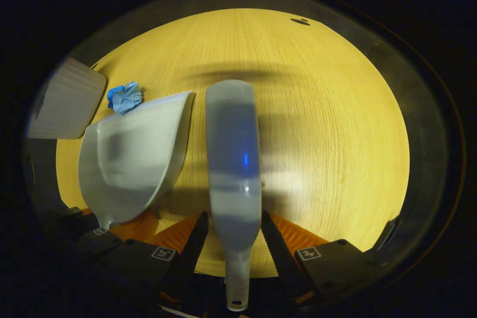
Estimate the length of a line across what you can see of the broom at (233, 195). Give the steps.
Real size: about 4.2 cm
Edges: (209, 197), (261, 194)
Apparent size = sqrt((261 - 209)^2 + (197 - 194)^2) = 52 px
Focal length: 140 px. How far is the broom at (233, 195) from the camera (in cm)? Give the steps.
Depth = focal length * real size / apparent size = 140 * 4.2 / 52 = 11.3 cm
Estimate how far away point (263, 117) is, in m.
0.134
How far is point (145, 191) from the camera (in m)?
0.144
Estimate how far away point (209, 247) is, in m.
0.148
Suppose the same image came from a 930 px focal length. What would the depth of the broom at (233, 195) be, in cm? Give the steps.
Depth = focal length * real size / apparent size = 930 * 4.2 / 52 = 75.1 cm
